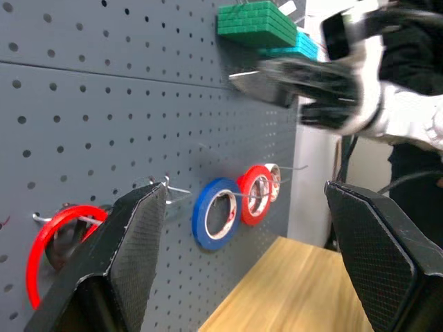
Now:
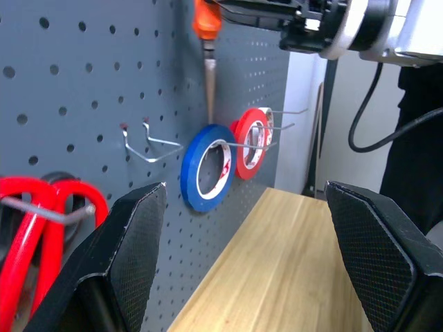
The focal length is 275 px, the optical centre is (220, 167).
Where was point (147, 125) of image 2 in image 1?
[167, 177]
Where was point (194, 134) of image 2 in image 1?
[205, 185]
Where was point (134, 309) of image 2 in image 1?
on the gripper
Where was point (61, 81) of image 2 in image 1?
[113, 149]
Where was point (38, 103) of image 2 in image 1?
[99, 163]
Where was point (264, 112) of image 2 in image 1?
[269, 168]
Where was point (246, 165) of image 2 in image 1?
[252, 213]
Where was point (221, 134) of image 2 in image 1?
[228, 185]
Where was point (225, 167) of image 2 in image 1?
[232, 213]
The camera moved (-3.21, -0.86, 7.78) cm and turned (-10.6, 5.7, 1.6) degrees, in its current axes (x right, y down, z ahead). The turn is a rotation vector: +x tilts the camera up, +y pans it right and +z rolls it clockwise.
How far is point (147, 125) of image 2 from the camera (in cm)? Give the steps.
Same point in image 1: (167, 177)
Lens distortion: small
With the camera's turn undone = (167, 177) rotated by (10.6, -5.7, -1.6) degrees = (137, 127)
Disparity in x = 137 − 147 = -10 px
Pixels from centre = 137 − 220 = -83 px
Depth = (focal length × move right − pixels from centre × move ahead) ÷ disparity = (275 × (-3.21) − (-83) × 7.78) ÷ (-10) = (-882.75 − (-645.74)) ÷ (-10) = -237.01 ÷ (-10) = 23.7 cm
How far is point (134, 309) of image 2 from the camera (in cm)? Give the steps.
Same point in image 1: it moves with the camera, so can't triangulate
Estimated depth ≈ 7.0 cm
